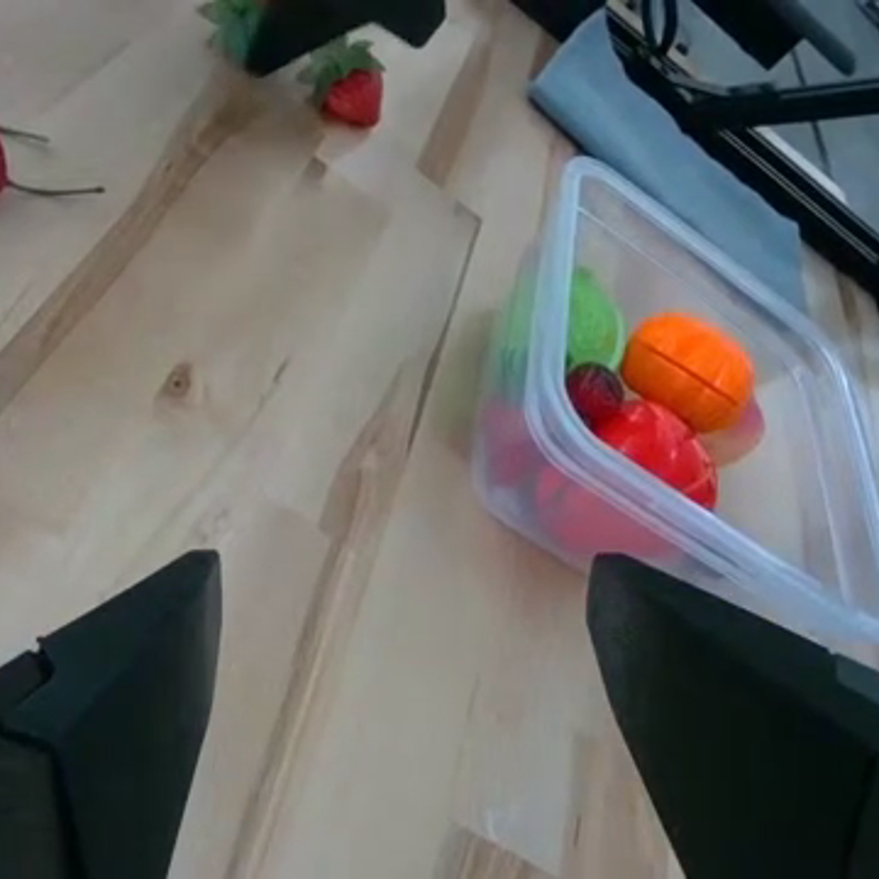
If a card slides sideways across the lens and the strawberry located at (343, 72) is still visible after the dark red berry located at (592, 382) is hidden, which side did the card come from, left or right?
right
To move the view from the dark red berry located at (592, 382) over to the strawberry located at (343, 72), should the frame pan left or right?
left
